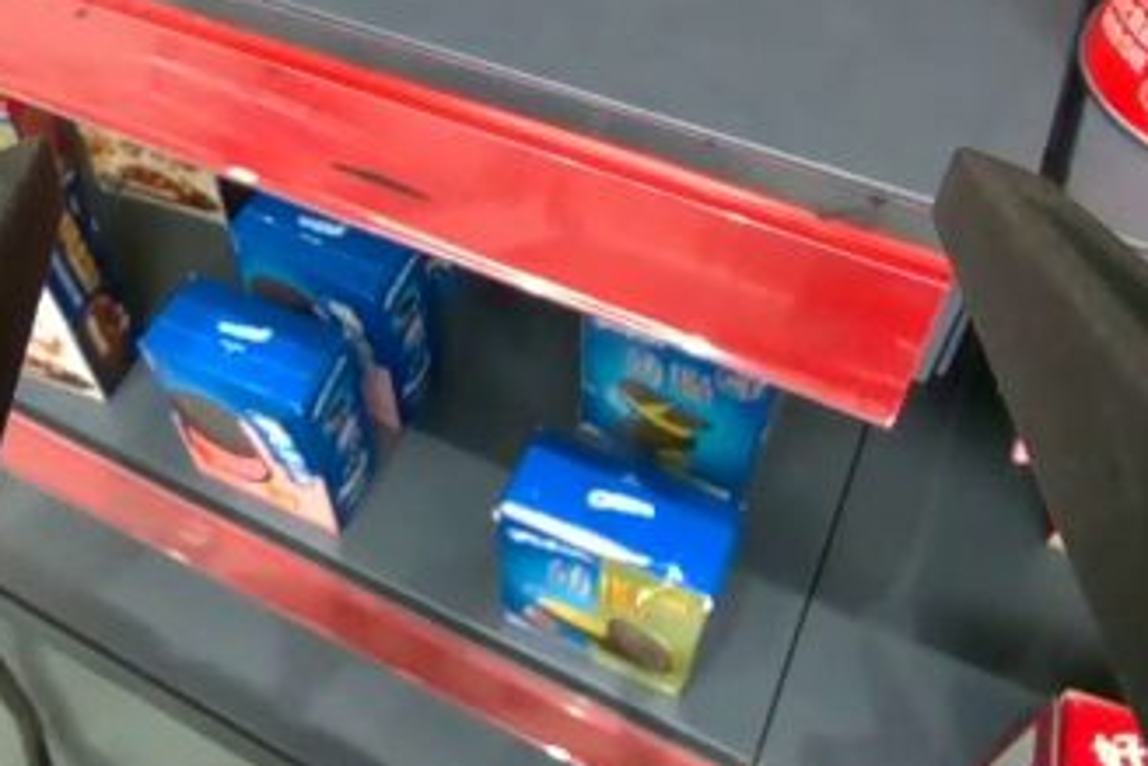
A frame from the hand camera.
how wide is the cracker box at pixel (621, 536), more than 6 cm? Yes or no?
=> yes
